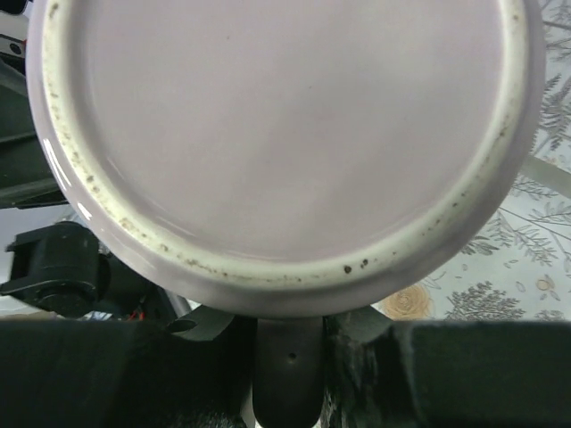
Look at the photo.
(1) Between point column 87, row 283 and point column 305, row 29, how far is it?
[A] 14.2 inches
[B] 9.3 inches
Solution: A
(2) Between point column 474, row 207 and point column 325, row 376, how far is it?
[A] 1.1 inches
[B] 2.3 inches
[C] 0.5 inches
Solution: B
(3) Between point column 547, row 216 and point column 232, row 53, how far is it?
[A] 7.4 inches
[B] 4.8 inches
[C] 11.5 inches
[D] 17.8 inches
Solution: C
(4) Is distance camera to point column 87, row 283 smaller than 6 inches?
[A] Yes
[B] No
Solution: B
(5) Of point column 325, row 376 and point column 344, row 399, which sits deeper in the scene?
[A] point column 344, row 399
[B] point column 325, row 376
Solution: B
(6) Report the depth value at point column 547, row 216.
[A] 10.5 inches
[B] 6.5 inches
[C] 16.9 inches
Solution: A
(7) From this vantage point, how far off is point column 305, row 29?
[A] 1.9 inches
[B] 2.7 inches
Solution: B
